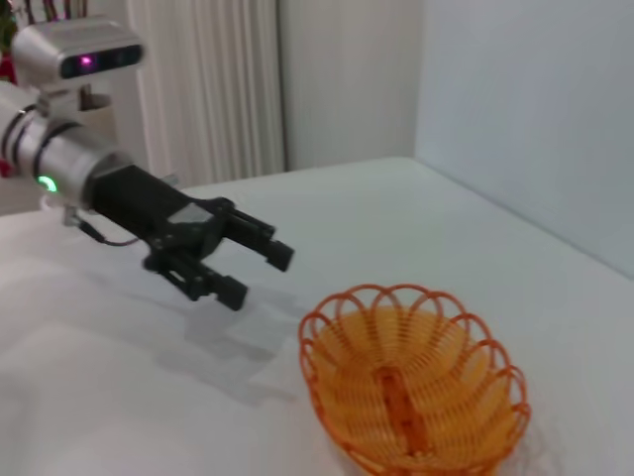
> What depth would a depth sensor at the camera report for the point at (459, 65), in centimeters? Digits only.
72.4
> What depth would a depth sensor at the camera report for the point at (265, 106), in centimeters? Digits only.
187.5
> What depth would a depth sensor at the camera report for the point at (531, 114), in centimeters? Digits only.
62.2
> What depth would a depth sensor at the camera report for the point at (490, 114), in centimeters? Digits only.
68.4
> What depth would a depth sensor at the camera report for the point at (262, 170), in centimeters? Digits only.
199.6
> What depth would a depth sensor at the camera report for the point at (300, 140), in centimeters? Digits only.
178.4
